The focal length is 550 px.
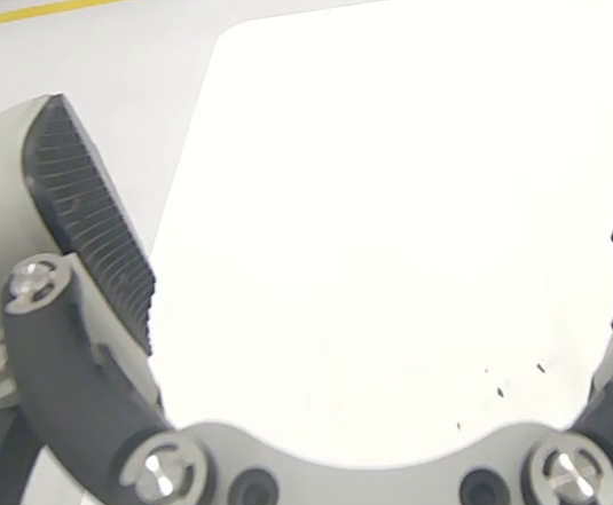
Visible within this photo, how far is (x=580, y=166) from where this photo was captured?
320mm

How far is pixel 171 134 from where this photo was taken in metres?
1.535

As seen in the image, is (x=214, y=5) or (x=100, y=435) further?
(x=214, y=5)

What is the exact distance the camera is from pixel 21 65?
193.2cm

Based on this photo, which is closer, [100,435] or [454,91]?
[100,435]

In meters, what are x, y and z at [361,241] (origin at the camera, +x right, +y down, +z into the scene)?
(0.033, -0.007, 0.339)

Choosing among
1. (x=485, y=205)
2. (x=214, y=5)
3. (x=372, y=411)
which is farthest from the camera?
(x=214, y=5)

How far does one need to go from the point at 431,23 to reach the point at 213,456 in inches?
16.98

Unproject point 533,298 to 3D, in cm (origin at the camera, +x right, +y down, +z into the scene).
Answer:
(12.0, 2.6, 29.1)

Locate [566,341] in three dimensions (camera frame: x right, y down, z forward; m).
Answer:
(0.129, 0.046, 0.275)

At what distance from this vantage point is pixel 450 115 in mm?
371

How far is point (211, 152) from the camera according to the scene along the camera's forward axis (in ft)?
1.353

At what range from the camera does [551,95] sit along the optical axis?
355mm

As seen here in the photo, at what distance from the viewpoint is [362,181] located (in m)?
0.361

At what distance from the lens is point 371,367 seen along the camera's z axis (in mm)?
300

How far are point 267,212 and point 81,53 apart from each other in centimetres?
181.1

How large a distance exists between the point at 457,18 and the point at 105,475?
0.438m

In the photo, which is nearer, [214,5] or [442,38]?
[442,38]

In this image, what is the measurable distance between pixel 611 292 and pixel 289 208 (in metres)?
0.197

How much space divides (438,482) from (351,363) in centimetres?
23.8

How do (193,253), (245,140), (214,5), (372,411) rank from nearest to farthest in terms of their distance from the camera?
(372,411), (193,253), (245,140), (214,5)

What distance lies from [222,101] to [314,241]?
16.3cm

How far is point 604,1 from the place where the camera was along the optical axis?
1.286ft
